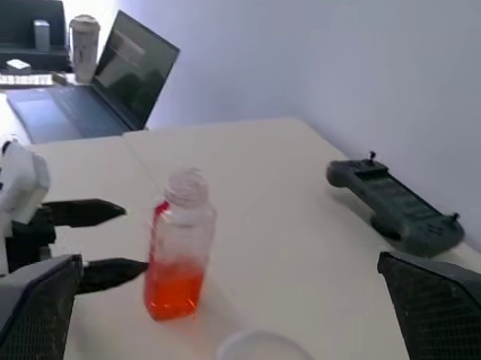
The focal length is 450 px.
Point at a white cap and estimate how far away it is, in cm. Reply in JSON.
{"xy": [186, 191], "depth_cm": 36.3}
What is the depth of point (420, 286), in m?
0.087
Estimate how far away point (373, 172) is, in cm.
67.7
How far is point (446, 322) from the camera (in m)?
0.078
